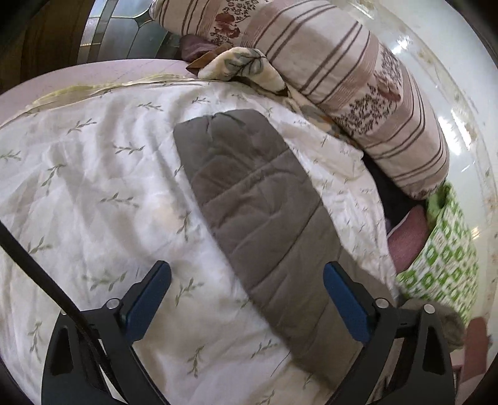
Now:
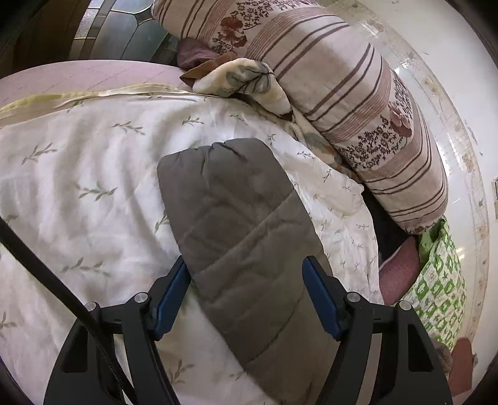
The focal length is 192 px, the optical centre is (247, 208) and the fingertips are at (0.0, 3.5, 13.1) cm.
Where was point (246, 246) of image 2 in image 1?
[245, 185]
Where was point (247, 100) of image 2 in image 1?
[246, 82]
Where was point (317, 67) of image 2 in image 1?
[304, 47]
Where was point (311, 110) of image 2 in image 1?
[303, 85]
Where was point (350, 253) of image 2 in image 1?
[354, 213]
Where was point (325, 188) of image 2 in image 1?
[323, 152]
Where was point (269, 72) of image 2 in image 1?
[260, 56]
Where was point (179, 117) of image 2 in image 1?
[189, 98]
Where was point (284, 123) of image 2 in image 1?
[281, 98]
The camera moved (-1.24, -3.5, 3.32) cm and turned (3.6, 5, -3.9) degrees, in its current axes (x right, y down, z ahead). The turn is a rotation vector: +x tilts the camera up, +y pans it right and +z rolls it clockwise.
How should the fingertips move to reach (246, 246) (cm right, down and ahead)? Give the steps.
Match in image 1: (245, 185)
Lens distortion: small
With the camera's turn undone = (245, 185) rotated by (-3.6, -5, 3.9) degrees = (229, 196)
Parallax in y = 196 - 246 = -50 px
Pixels from centre = 196 - 208 = -12 px
Depth = (focal length × move down - pixels from centre × move ahead) / parallax = (192 × (-3.5) - (-12) × 3.32) / (-50) = (-672 - (-39.84)) / (-50) = -632.16 / (-50) = 12.6 cm
Right of the camera = (x - centre x) × depth / focal length = (246 - 247) × 12.6 / 192 = -0.1 cm
Down from the camera = (y - centre y) × depth / focal length = (246 - 208) × 12.6 / 192 = 2.5 cm
Offset = (right, down, depth) - fingertips = (-0.1, 2.5, 12.6) - (0.0, 3.5, 13.1) = (-0.1, -1.0, -0.5) cm
Would the fingertips close on that exact spot? maybe
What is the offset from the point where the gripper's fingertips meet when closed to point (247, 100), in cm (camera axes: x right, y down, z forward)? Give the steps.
Match in image 1: (246, 82)
Lens distortion: too large to triangulate
Depth ≈ 23.7 cm
Right of the camera ≈ 0.0 cm
Down from the camera ≈ -14.9 cm
Offset = (right, down, depth) - fingertips = (0.0, -14.9, 23.7) - (0.0, 3.5, 13.1) = (0.0, -18.4, 10.6) cm
Would the fingertips close on that exact spot? no
